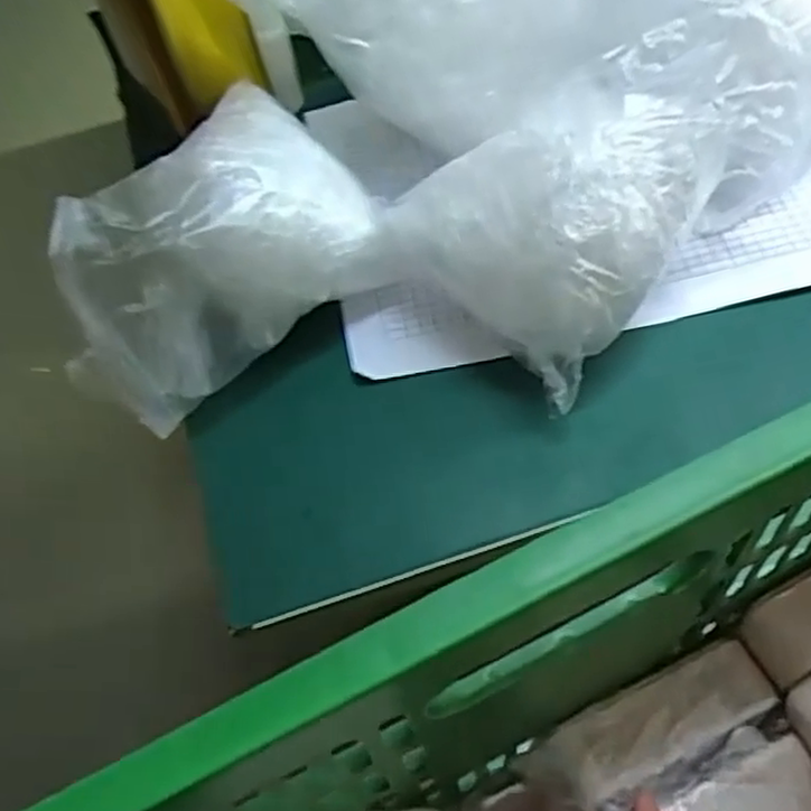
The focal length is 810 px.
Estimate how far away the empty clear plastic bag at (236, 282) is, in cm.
37.7
